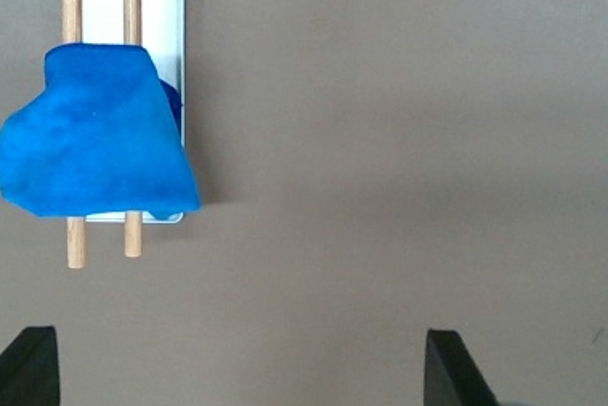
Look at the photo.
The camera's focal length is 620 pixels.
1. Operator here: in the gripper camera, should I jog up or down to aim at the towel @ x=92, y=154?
In the picture, up.
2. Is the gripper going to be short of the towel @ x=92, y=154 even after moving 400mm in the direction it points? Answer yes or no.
no
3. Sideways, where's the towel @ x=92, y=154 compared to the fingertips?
That's 135mm to the left.
